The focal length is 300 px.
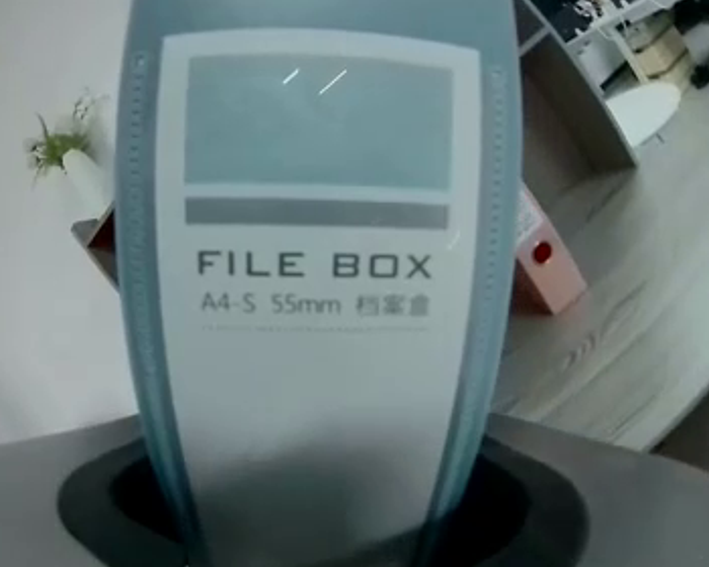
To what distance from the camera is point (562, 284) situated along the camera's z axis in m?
0.347

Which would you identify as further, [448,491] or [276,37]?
[448,491]

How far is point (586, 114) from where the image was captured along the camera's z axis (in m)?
0.423

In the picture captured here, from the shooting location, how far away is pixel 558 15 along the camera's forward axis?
1.791 metres

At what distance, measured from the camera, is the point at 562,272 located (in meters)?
0.344

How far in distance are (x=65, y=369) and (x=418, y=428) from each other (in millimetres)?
1168

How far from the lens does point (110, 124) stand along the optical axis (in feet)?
1.659

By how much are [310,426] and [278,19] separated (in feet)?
0.249

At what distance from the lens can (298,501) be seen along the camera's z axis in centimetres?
6.7

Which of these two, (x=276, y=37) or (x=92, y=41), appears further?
(x=92, y=41)

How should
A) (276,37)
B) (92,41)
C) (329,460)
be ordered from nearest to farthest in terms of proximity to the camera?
(276,37)
(329,460)
(92,41)

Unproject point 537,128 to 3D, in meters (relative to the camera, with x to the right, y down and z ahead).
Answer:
(0.361, -0.290, 0.509)

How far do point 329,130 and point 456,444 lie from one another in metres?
0.072

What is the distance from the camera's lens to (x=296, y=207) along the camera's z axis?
0.048 metres

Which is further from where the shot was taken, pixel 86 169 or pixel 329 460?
pixel 86 169

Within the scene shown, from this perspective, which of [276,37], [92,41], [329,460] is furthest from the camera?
[92,41]

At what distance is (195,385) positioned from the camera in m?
0.054

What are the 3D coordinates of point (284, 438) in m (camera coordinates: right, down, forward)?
(-0.014, 0.033, 0.060)

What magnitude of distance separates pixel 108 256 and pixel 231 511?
630 mm

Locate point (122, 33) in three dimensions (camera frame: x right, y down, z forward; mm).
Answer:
(-508, -556, 435)

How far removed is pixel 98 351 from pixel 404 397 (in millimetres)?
983

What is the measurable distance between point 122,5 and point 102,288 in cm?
70.1

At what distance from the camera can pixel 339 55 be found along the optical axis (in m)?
0.042
